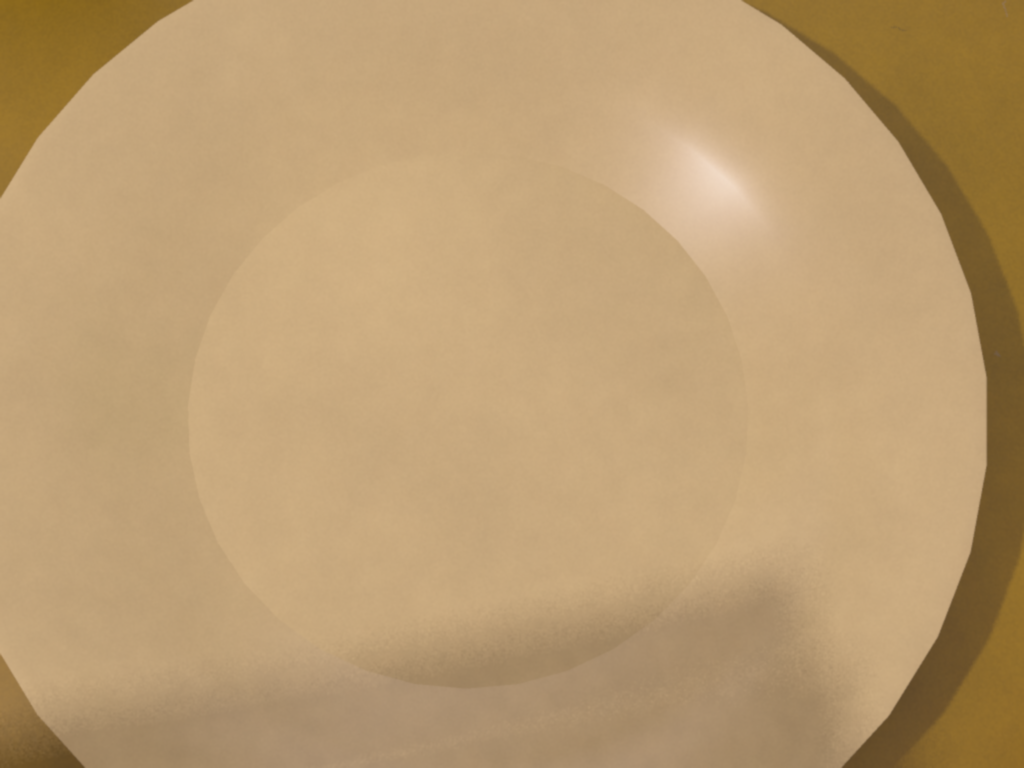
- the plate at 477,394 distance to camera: 13.2 inches
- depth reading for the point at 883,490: 12.5 inches
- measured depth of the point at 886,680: 11.8 inches
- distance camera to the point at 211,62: 13.4 inches
